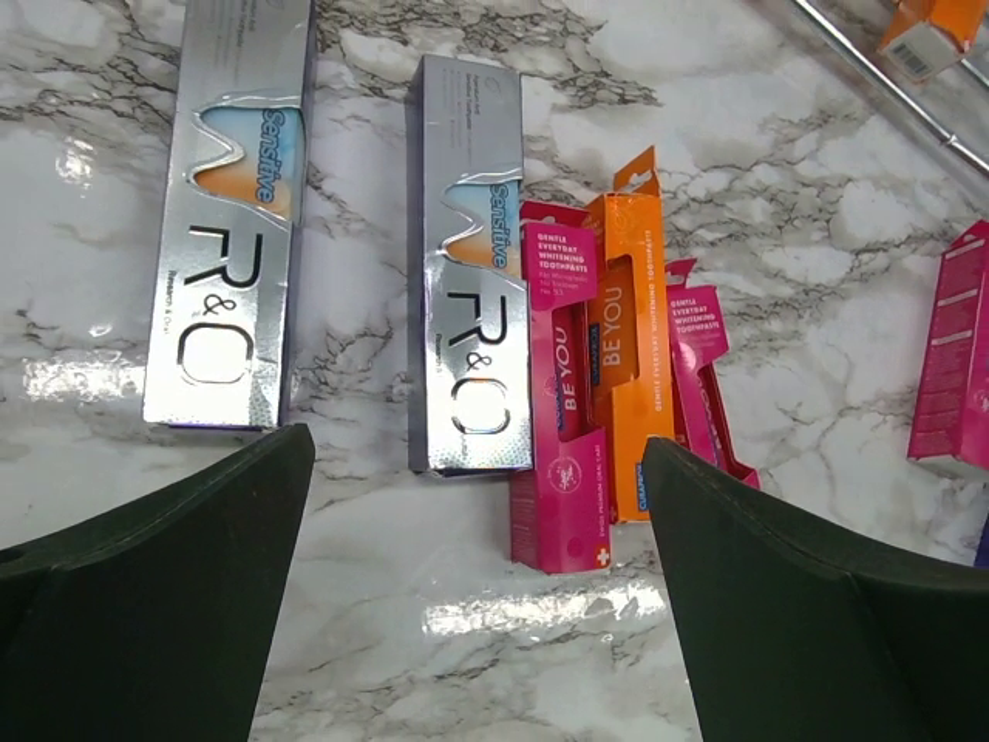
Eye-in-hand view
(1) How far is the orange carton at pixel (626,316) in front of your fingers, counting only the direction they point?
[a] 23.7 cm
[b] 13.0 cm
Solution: b
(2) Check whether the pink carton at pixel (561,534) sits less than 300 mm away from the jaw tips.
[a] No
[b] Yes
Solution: b
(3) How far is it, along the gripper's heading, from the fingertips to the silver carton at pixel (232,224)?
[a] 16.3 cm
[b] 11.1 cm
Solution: b
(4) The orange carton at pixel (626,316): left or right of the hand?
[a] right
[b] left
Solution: a
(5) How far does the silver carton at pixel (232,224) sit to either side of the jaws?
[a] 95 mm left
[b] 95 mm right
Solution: a
